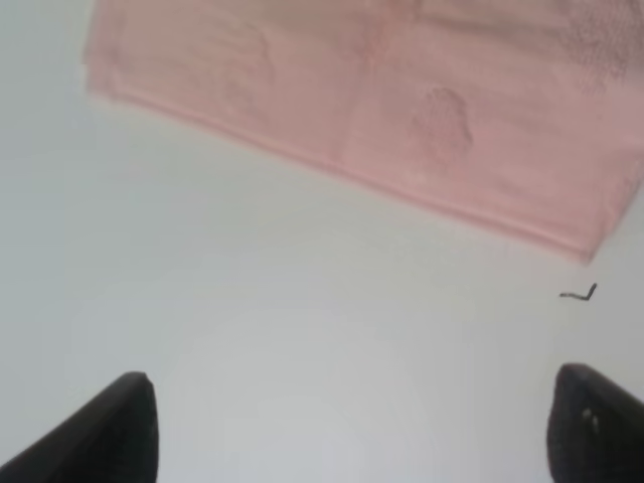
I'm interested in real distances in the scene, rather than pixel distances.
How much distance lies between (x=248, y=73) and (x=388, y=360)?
0.461 feet

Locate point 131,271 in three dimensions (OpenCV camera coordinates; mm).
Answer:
(-89, 16, 289)

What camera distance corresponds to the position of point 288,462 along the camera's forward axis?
296 mm

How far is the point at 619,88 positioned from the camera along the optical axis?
0.237 m

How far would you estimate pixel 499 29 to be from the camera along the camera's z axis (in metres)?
0.238

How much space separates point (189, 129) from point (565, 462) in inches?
8.37

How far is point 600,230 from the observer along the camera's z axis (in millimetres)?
251

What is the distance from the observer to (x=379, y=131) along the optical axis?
25.7cm

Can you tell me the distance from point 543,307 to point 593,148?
6.8cm

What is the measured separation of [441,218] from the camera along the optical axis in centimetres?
26.0

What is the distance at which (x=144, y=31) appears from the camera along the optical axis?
0.871 feet

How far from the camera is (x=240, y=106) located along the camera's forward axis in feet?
0.874

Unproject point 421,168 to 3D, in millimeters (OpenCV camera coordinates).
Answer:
(43, -29, 258)

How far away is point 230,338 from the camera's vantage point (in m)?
0.287

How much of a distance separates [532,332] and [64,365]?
0.728 feet

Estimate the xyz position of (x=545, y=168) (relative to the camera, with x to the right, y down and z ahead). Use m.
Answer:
(0.092, -0.028, 0.251)

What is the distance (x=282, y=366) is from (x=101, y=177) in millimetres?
121

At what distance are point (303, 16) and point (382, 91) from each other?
44mm
